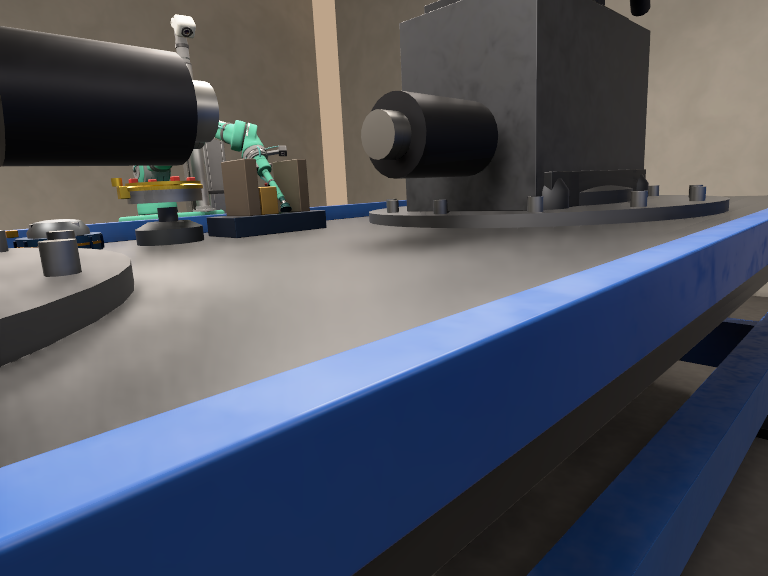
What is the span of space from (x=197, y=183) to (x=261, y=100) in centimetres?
600.5

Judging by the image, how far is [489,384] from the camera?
0.169m

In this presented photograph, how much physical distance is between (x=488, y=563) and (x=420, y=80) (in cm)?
128.8

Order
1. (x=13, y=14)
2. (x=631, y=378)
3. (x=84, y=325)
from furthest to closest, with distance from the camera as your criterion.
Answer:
1. (x=13, y=14)
2. (x=84, y=325)
3. (x=631, y=378)

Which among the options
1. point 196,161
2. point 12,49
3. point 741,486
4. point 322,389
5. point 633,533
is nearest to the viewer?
point 322,389

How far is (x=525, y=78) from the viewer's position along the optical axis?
1165 millimetres

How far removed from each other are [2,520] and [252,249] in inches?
35.30

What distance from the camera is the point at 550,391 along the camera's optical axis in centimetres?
20.2

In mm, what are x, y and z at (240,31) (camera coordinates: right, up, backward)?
(-1806, 3229, -6324)

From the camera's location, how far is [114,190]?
549.7 centimetres

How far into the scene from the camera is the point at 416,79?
138.9cm

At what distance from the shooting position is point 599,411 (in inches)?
12.60

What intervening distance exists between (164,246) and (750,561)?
1.595 metres

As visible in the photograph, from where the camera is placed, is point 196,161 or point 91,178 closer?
point 196,161

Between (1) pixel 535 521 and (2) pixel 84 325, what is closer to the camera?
(2) pixel 84 325

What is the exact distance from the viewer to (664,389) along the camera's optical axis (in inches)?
89.14

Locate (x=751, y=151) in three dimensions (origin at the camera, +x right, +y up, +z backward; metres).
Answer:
(2.719, 1.010, -3.716)

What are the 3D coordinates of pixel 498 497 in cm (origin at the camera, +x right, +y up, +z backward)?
(5.5, -10.0, -24.1)

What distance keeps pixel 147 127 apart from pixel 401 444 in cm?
65.5

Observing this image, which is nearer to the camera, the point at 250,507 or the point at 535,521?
the point at 250,507

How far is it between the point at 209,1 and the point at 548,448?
7.074 m

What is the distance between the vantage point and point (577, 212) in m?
1.092

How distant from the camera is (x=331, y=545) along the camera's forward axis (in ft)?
0.410
